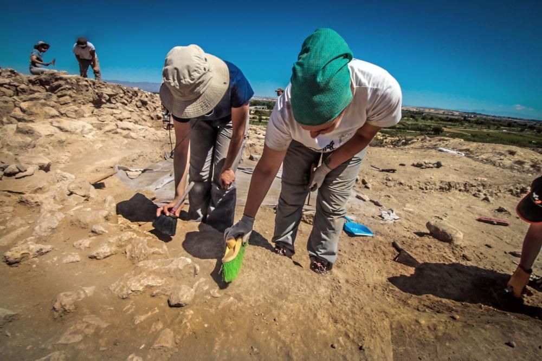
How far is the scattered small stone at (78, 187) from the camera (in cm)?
224.2
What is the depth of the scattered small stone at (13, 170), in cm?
220.9
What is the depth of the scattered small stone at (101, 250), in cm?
161.6
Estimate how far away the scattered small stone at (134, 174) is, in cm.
409.6
